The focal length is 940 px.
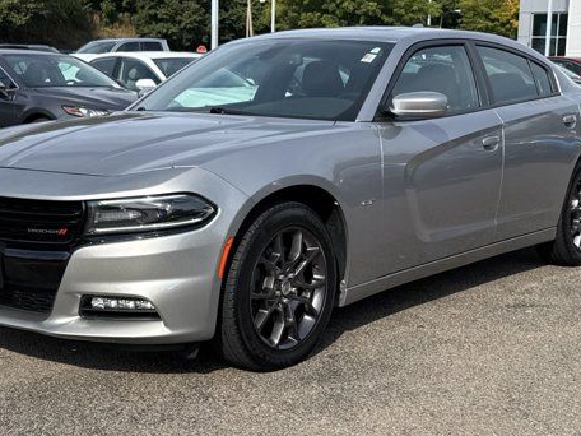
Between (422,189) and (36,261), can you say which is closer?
(36,261)

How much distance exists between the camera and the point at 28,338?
451cm

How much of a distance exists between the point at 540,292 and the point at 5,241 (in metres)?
3.27

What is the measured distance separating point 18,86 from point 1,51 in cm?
89

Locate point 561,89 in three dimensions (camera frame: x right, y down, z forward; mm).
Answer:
(1783, -844, 6243)

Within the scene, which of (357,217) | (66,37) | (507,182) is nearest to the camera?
(357,217)

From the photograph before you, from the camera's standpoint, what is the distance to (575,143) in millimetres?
6072

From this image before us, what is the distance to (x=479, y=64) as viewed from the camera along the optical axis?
5538 mm

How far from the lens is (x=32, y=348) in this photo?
4.35 meters

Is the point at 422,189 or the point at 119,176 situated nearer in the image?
the point at 119,176

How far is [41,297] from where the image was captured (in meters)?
3.77

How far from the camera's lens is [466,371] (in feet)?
13.8

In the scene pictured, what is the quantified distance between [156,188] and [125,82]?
36.6 ft

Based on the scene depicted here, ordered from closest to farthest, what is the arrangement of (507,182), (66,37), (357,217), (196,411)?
(196,411)
(357,217)
(507,182)
(66,37)

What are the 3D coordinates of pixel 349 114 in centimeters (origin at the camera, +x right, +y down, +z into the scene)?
(29, -51, 465)

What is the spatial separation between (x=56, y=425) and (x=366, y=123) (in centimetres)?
207

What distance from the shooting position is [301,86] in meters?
4.94

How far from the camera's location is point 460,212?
5.05 metres

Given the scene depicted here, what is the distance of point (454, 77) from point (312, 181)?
1.54m

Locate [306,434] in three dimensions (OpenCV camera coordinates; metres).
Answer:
(0.06, 0.79, 3.47)

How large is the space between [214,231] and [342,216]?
0.82 m

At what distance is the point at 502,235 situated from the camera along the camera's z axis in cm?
549
